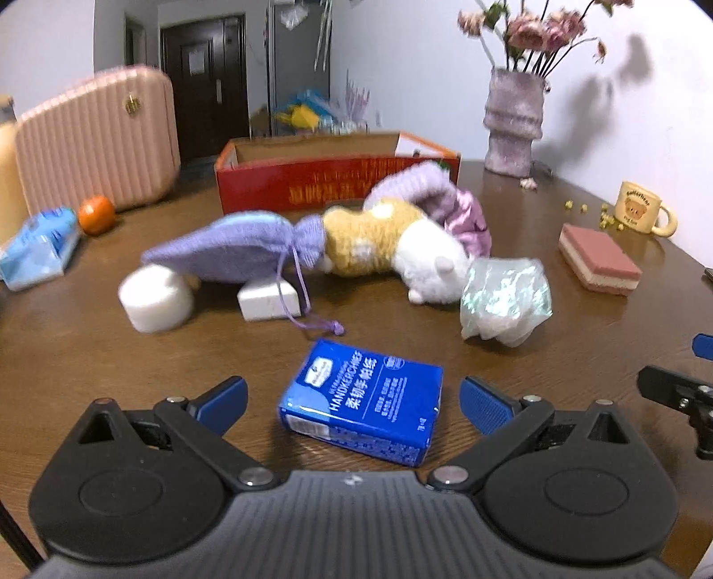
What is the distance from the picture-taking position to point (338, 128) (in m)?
1.909

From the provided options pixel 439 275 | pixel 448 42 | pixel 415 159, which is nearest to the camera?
pixel 439 275

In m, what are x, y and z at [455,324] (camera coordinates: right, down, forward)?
(0.075, 0.020, 0.241)

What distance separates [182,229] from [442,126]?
3.846 feet

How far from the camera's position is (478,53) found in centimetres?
85.6

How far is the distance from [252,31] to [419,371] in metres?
4.921

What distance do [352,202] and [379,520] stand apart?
40.9 cm

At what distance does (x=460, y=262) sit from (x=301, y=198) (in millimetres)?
243

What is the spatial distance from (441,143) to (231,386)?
1.368m

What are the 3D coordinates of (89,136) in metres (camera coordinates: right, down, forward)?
(-0.412, -0.251, 0.347)

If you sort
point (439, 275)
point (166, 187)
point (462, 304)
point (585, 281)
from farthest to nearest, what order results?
1. point (166, 187)
2. point (585, 281)
3. point (439, 275)
4. point (462, 304)

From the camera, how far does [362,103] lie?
1.947 meters

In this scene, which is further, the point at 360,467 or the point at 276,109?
the point at 276,109

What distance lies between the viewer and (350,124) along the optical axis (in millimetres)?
1953

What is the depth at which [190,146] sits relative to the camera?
393.5 centimetres

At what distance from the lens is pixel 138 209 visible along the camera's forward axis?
45.3 cm

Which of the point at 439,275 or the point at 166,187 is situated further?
the point at 166,187

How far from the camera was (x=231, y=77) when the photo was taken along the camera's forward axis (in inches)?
140.29

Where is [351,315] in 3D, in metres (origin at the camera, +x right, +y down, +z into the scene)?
(-0.002, 0.013, 0.248)

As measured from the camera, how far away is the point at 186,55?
10.296 feet

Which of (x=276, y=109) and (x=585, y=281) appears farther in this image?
(x=276, y=109)

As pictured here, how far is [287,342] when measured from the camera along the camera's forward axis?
0.223 metres

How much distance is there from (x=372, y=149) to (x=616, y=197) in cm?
56.9
